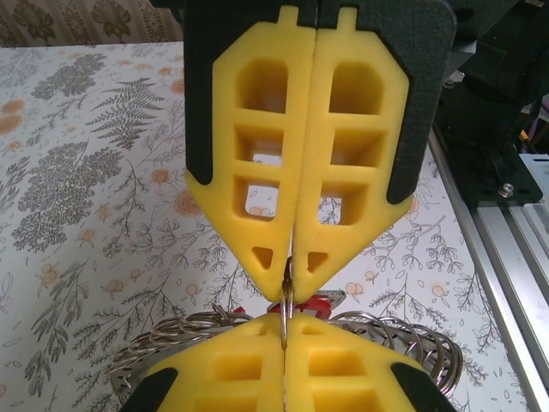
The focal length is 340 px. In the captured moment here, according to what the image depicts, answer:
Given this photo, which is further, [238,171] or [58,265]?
[58,265]

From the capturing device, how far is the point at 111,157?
387 mm

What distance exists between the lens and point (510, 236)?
0.298 meters

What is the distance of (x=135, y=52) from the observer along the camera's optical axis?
542 millimetres

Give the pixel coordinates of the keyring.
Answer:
(176, 336)

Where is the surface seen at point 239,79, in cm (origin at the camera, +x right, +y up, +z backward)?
(-0.8, 2.6, -6.9)

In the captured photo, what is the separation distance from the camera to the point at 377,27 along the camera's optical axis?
6.3 centimetres

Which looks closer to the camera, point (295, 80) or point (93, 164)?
point (295, 80)

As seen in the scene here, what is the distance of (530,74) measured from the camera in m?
0.268

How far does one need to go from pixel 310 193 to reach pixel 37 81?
59.6 cm

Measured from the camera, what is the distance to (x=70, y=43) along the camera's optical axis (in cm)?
62.1

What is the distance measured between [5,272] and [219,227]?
1.065ft

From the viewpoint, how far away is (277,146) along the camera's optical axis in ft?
0.256

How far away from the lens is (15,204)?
34.8 centimetres

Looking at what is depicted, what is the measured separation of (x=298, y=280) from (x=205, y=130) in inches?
1.60

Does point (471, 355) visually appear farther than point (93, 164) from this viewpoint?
No

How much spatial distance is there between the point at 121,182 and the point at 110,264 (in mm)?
103

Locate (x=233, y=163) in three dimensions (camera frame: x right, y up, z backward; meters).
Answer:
(-0.009, 0.009, -0.072)
